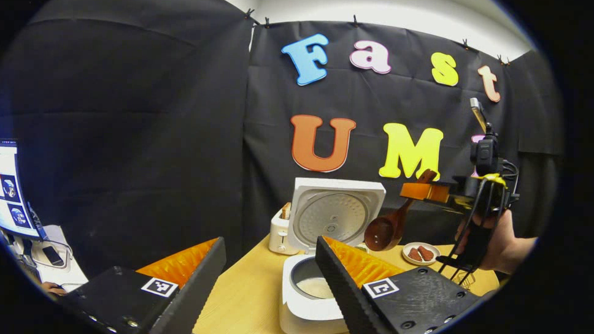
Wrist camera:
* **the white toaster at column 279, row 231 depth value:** 25.4 inches.
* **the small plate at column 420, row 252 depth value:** 24.9 inches.
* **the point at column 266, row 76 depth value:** 35.7 inches.
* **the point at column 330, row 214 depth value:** 17.9 inches.
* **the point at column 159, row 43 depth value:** 16.6 inches.
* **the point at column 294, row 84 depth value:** 35.8 inches.
